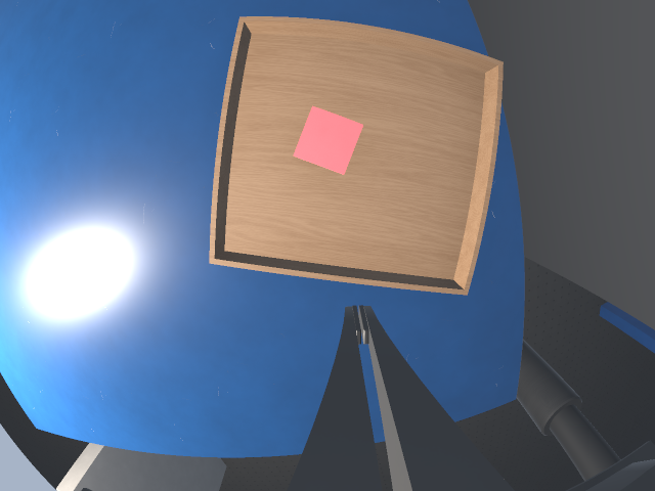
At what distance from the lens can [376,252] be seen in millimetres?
287

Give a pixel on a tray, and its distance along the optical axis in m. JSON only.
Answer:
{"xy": [393, 171], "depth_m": 0.269}

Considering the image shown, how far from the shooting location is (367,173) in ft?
0.884

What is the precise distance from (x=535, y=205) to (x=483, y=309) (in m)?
0.586

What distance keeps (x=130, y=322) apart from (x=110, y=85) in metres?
0.288

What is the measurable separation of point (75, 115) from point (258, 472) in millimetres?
1790

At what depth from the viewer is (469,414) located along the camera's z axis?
347 millimetres

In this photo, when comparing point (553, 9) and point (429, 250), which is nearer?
point (429, 250)

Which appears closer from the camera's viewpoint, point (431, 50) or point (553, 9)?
point (431, 50)

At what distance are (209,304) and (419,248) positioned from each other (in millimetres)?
227

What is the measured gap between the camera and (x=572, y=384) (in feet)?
3.921

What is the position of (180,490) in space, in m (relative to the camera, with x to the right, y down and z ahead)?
(-0.641, 1.070, 0.896)

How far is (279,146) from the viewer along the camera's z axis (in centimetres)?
26.4

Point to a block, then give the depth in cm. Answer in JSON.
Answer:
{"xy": [328, 140], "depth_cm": 22.3}

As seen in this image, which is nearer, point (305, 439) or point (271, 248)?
point (271, 248)

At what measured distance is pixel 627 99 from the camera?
28.6cm

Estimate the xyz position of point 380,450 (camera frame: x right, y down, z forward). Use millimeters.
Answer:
(266, 1036, 1263)

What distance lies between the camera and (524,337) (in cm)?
110.4

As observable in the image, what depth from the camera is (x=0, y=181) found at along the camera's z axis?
268 mm
